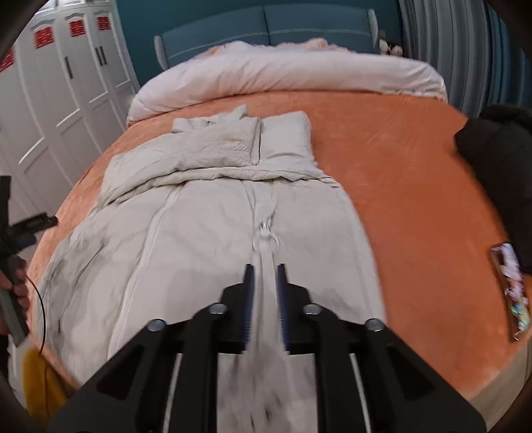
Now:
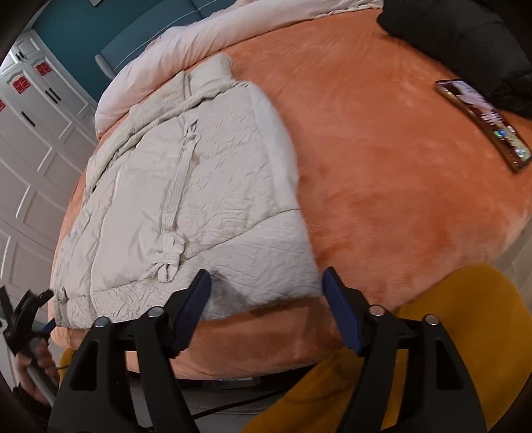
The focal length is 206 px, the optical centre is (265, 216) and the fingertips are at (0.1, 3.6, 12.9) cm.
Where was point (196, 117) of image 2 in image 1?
[272, 206]
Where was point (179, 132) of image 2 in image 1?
[248, 218]
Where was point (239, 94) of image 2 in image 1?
[329, 197]
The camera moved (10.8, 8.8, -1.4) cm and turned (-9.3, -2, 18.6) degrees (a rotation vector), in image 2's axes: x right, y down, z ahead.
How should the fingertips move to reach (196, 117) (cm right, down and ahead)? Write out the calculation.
Match in image 1: (272, 206)
Lens distortion: too large to triangulate
Depth by eye ≈ 25.3 cm
Right of the camera ≈ -9.7 cm
Down from the camera ≈ -13.9 cm
Offset = (right, down, depth) − fingertips = (-9.7, -13.9, 25.3) − (0.1, 3.6, 12.9) = (-9.8, -17.5, 12.4) cm
Between the fingers? no
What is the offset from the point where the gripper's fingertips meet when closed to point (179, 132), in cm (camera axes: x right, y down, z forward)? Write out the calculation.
Match in image 1: (248, 218)
Lens distortion: too large to triangulate
Depth by eye ≈ 24.0 cm
Right of the camera ≈ -11.5 cm
Down from the camera ≈ -11.2 cm
Offset = (right, down, depth) − fingertips = (-11.5, -11.2, 24.0) − (0.1, 3.6, 12.9) = (-11.6, -14.8, 11.1) cm
Between the fingers? no
